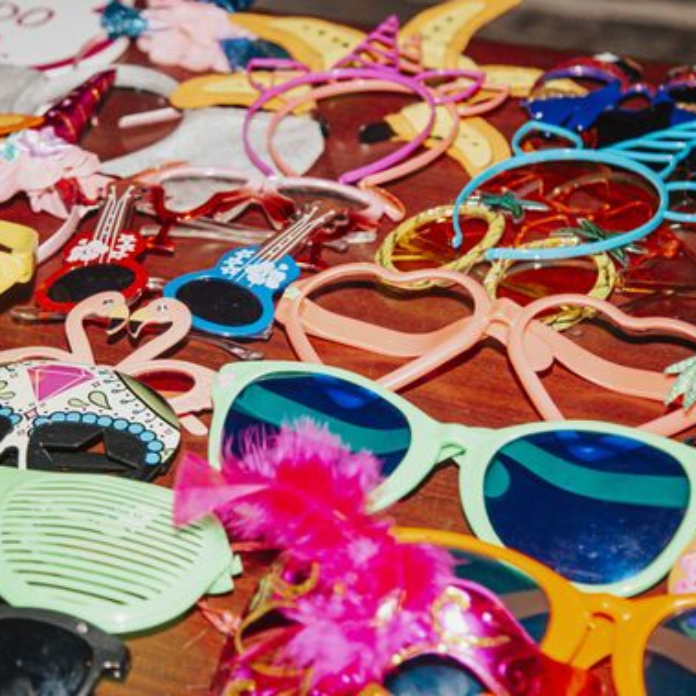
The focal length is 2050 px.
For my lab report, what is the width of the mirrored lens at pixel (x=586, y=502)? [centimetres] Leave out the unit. 10.1
